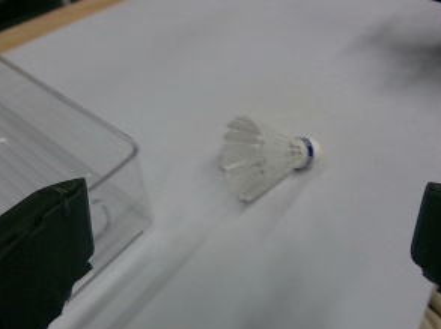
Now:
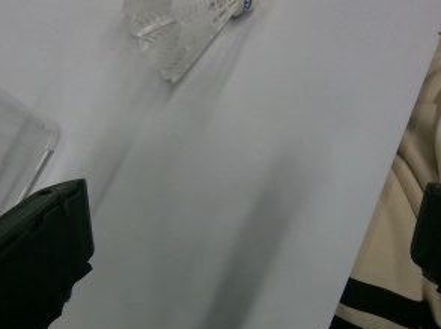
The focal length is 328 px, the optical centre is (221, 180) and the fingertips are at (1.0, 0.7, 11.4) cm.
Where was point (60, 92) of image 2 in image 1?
[161, 193]
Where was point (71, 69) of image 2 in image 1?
[173, 181]
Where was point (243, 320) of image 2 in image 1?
out of view
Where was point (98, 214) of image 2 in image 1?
[164, 289]
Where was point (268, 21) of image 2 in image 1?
[322, 177]
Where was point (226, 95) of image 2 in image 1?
[286, 219]
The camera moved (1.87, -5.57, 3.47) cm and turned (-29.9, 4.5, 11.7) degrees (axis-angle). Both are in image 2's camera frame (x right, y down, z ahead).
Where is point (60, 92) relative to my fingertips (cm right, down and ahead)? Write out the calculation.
Match in image 1: (161, 193)
Lens distortion: small
Corrected for the turn = (161, 193) rotated by (29.9, -4.5, -11.7) degrees = (110, 26)
Parallax in y = 26 - 92 = -66 px
Pixels from centre = 26 - 180 = -154 px
Depth = (focal length * move down - pixels from centre * move ahead) / parallax = (328 * (-5.57) - (-154) * 3.47) / (-66) = (-1826.96 - (-534.38)) / (-66) = -1292.58 / (-66) = 19.6 cm
Right of the camera = (x - centre x) * depth / focal length = (60 - 221) * 19.6 / 328 = -9.6 cm
Down from the camera = (y - centre y) * depth / focal length = (92 - 180) * 19.6 / 328 = -5.3 cm
From the fingertips = (right, down, depth) - fingertips = (-9.6, -5.3, 19.6) - (1.0, 0.7, 11.4) = (-10.6, -6.0, 8.2) cm
Between the fingers? no
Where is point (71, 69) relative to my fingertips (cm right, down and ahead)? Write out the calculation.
Match in image 1: (173, 181)
Lens distortion: small
Corrected for the turn = (173, 181) rotated by (29.9, -4.5, -11.7) degrees = (119, 8)
Parallax in y = 8 - 69 = -61 px
Pixels from centre = 8 - 180 = -172 px
Depth = (focal length * move down - pixels from centre * move ahead) / parallax = (328 * (-5.57) - (-172) * 3.47) / (-61) = (-1826.96 - (-596.84)) / (-61) = -1230.12 / (-61) = 20.2 cm
Right of the camera = (x - centre x) * depth / focal length = (71 - 221) * 20.2 / 328 = -9.2 cm
Down from the camera = (y - centre y) * depth / focal length = (69 - 180) * 20.2 / 328 = -6.8 cm
From the fingertips = (right, down, depth) - fingertips = (-9.2, -6.8, 20.2) - (1.0, 0.7, 11.4) = (-10.2, -7.5, 8.8) cm
Between the fingers? no
